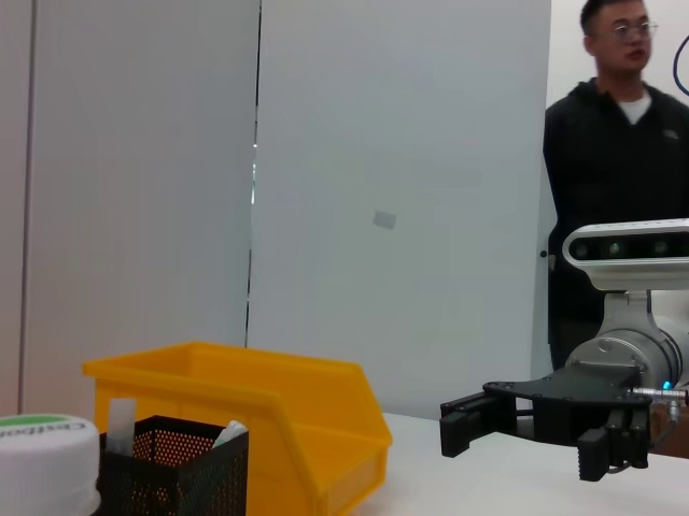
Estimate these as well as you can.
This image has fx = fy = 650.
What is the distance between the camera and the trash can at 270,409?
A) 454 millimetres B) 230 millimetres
A)

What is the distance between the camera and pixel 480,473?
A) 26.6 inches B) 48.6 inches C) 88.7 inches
A)

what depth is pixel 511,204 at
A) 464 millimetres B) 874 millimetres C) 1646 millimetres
B)

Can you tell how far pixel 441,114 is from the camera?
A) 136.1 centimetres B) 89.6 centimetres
B)

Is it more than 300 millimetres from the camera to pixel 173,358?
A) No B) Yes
B)

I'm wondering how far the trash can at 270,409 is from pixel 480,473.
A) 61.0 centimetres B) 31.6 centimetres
B)

